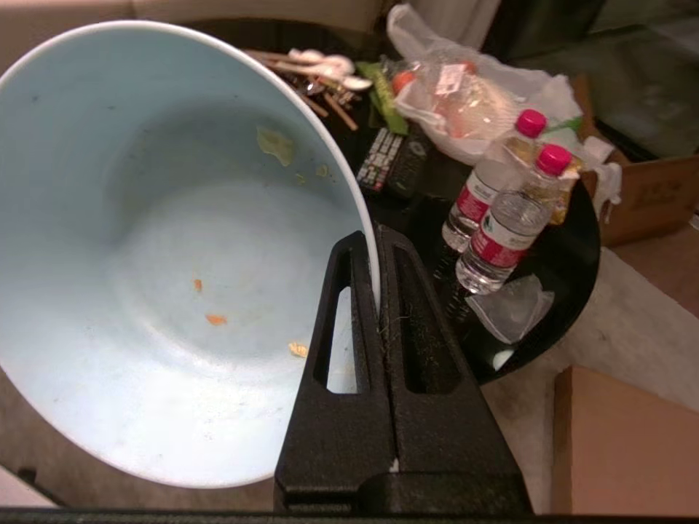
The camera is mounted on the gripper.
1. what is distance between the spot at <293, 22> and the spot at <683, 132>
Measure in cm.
132.9 cm
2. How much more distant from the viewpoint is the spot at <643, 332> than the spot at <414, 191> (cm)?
50.2 cm
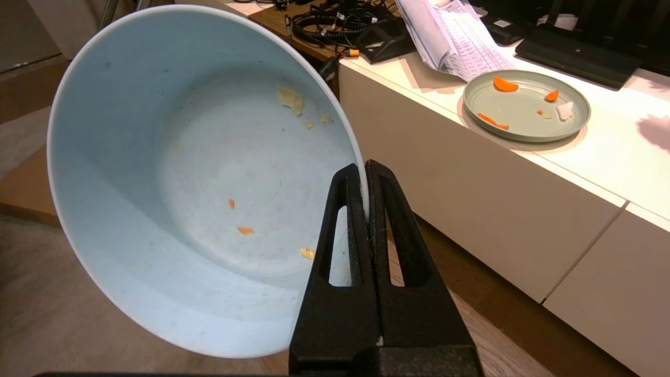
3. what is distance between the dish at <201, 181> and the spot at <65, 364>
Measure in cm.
86.2 cm
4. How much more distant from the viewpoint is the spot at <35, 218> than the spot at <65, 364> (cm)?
27.5 cm
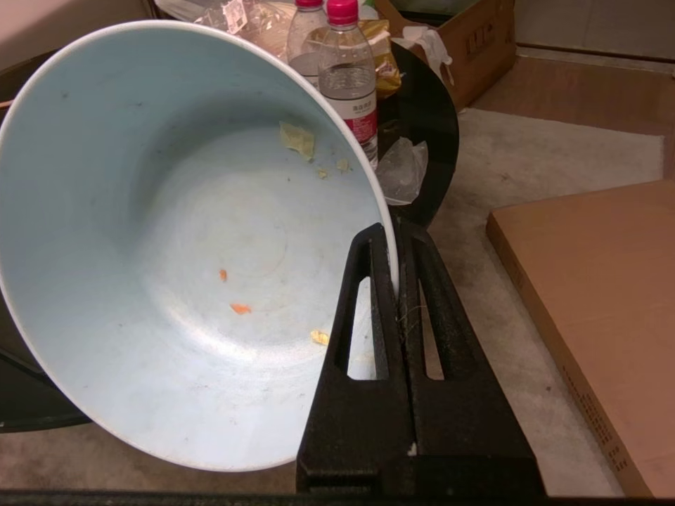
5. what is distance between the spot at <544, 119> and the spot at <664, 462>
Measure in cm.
103.6 cm
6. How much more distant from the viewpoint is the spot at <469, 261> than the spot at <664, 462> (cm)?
38.1 cm
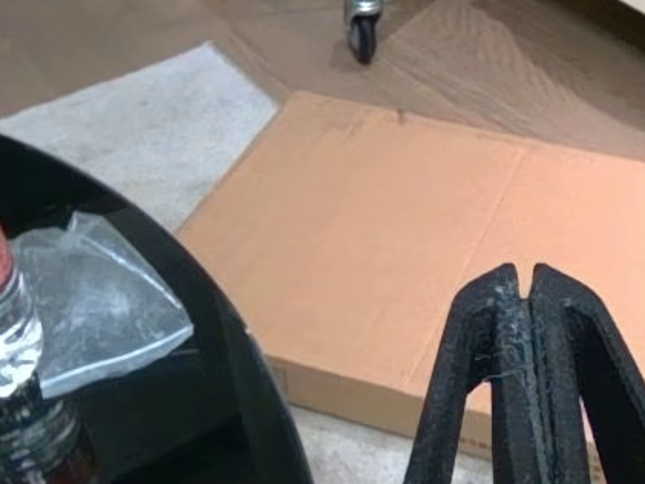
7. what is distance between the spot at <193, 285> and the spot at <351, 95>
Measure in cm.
112.5 cm
